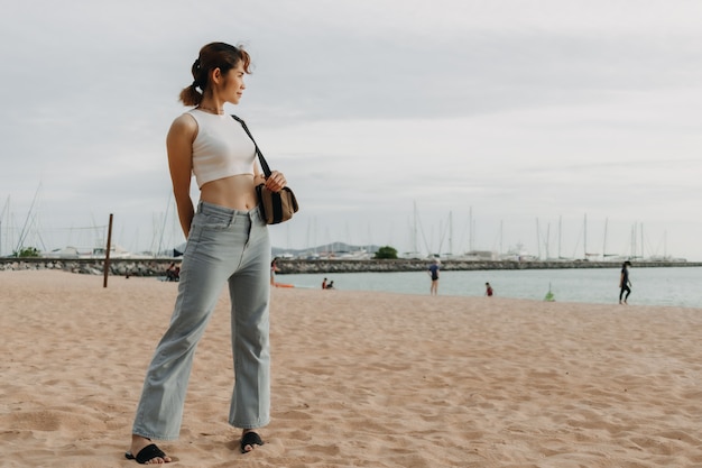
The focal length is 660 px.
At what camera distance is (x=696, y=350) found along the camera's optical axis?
8227mm

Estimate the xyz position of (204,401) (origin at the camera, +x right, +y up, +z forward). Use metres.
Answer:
(-1.06, -1.21, 4.77)

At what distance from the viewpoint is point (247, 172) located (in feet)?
10.6

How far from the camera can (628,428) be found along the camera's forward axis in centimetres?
418

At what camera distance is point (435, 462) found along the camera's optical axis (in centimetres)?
337

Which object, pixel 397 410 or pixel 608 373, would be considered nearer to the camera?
pixel 397 410

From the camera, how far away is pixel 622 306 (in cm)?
1812

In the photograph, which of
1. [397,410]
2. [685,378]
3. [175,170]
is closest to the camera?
[175,170]

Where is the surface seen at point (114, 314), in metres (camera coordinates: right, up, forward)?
(-4.19, -1.43, 11.75)

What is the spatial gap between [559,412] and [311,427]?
5.88 ft

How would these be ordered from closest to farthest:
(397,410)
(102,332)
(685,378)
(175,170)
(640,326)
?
(175,170) < (397,410) < (685,378) < (102,332) < (640,326)

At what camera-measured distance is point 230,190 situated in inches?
124

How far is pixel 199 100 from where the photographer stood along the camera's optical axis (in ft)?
10.8

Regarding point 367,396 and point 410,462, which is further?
point 367,396

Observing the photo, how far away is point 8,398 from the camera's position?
4.63 meters

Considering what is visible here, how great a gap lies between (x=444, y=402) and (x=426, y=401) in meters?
0.14

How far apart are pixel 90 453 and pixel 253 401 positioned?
87cm

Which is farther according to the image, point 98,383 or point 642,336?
point 642,336

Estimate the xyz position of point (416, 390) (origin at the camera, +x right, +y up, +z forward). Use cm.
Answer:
(54, -129, 546)

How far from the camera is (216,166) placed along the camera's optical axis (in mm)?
3131

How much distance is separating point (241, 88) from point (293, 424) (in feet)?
6.94

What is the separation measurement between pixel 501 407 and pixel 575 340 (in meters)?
4.87

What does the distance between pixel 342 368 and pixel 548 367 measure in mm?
2089
